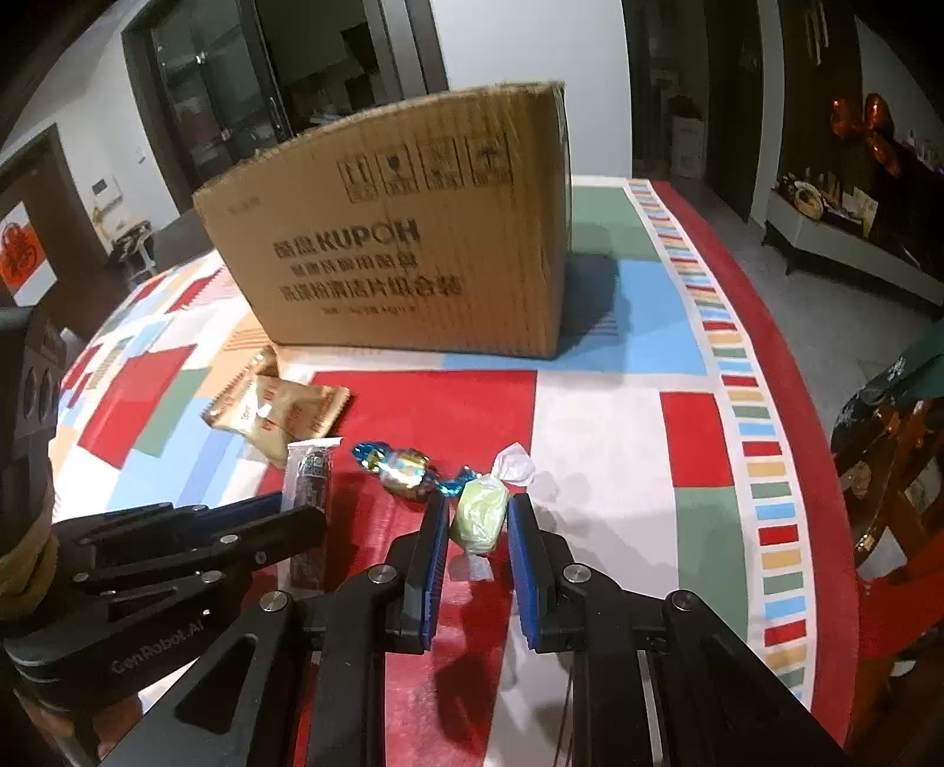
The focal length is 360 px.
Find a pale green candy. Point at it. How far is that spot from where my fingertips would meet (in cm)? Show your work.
Where the fingertips would meet: at (480, 506), depth ≈ 12.9 cm
Pale green candy: at (477, 523), depth ≈ 12.0 cm
Forward = object depth − fingertip depth = 12.0 − 12.9 = -0.9 cm
Right of the fingertips ≈ -0.1 cm
Down from the fingertips ≈ 0.3 cm
Distance = √(forward² + right² + down²) = √((-0.9)² + (-0.1)² + 0.3²) = 1.0 cm
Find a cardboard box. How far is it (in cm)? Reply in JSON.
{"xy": [411, 225], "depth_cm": 15.9}
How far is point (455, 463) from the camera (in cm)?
18.3
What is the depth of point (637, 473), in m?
0.163
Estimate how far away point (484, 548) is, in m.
0.117
